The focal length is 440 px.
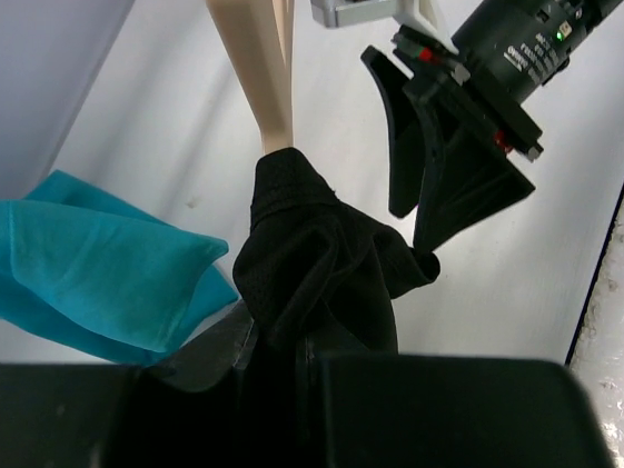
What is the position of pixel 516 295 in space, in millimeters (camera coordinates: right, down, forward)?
(197, 59, 421)

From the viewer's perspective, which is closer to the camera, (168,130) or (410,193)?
(410,193)

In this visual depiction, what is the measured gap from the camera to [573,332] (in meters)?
0.400

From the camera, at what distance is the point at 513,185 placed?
0.841 feet

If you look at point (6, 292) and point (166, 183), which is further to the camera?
point (166, 183)

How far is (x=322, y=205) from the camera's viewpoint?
0.118 m

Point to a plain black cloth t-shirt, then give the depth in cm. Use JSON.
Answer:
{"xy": [316, 256], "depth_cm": 11.2}

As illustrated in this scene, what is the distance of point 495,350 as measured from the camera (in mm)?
413

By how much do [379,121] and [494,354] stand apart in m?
0.279

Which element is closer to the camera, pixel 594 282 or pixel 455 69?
pixel 455 69

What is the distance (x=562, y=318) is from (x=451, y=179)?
0.794 feet

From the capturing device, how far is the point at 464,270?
0.440 meters

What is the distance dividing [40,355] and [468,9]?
27.31 inches

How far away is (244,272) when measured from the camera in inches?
4.36

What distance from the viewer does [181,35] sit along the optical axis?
63.3 cm

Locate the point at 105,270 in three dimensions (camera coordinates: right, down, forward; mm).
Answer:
(-127, 23, 261)

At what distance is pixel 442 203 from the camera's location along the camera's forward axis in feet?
0.860
